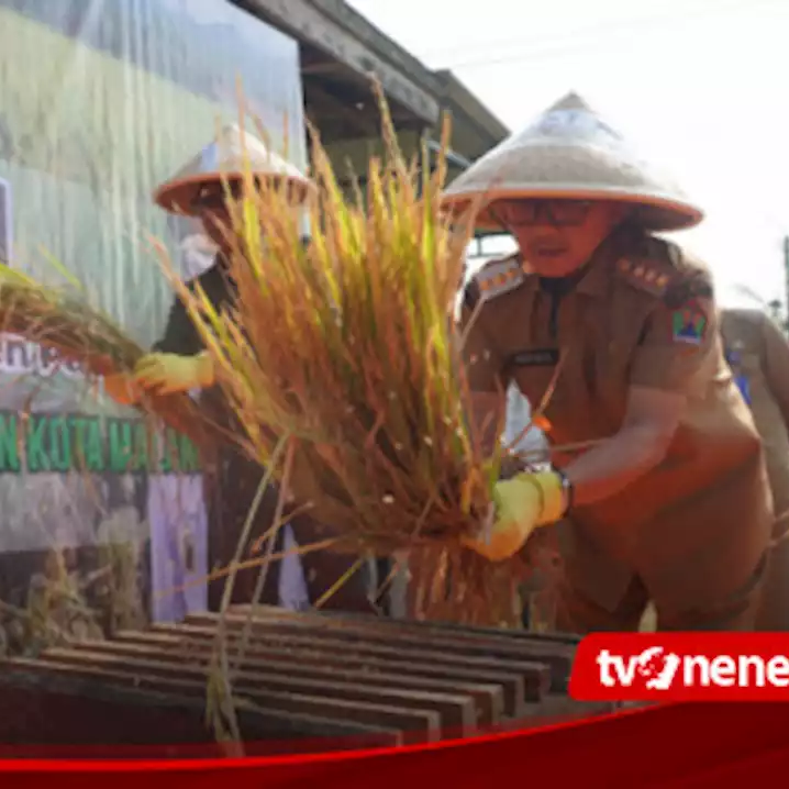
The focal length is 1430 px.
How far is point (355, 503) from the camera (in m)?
2.378
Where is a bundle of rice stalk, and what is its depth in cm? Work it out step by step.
Location: (359, 357)
Edges: (312, 134), (460, 607)
Apparent size = sqrt((460 - 312)^2 + (607 - 134)^2) = 496 px
Real size ≈ 81.2 cm
Depth = focal length * real size / apparent size = 1430 * 81.2 / 496 = 234.1 cm
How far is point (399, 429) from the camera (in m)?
2.356
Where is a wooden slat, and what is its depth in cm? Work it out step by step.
Location: (287, 682)
Edges: (46, 653), (473, 712)
Apparent size = sqrt((473 - 46)^2 + (712 - 653)^2) = 431 px
Real size ≈ 72.4 cm
Depth = focal length * real size / apparent size = 1430 * 72.4 / 431 = 240.2 cm
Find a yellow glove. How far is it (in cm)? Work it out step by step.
Location: (519, 512)
Edges: (480, 553), (558, 474)
Apparent size = sqrt((558 - 480)^2 + (553 - 474)^2) = 111 px
Real size ≈ 19.2 cm
Depth = focal length * real size / apparent size = 1430 * 19.2 / 111 = 247.4 cm
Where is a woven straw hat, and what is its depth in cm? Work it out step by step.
Location: (573, 169)
Edges: (477, 160), (699, 209)
Apparent size = sqrt((699 - 477)^2 + (209 - 160)^2) = 227 px
Real size ≈ 40.3 cm
Depth = focal length * real size / apparent size = 1430 * 40.3 / 227 = 253.9 cm
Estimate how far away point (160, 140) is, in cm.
301.8
